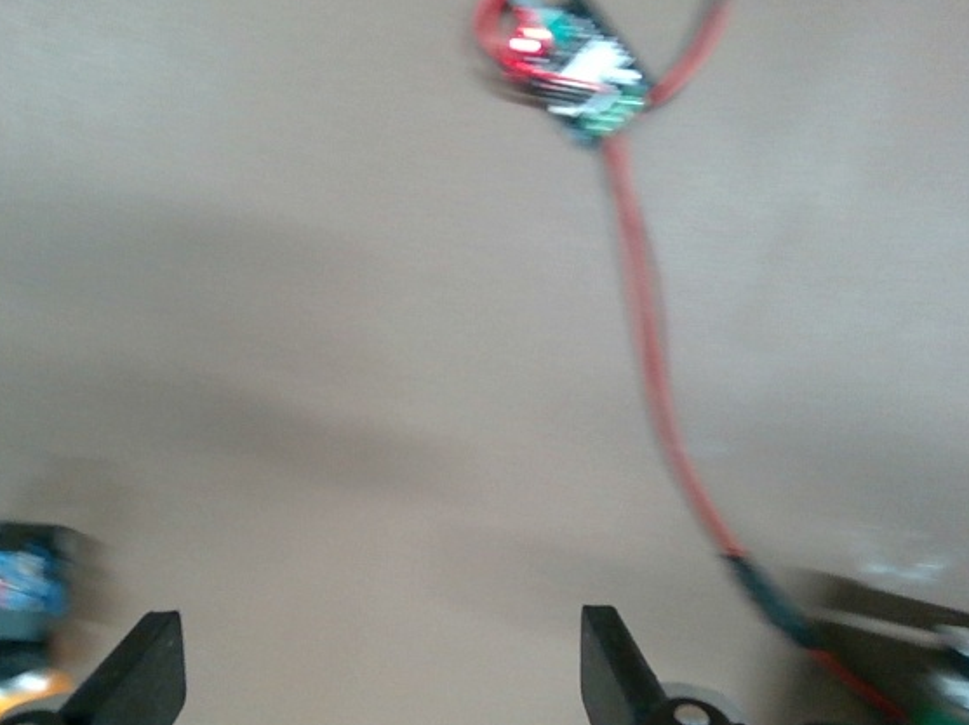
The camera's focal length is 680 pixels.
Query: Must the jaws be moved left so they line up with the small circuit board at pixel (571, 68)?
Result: No.
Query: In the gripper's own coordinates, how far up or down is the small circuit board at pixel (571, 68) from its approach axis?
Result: 16.6 centimetres up.
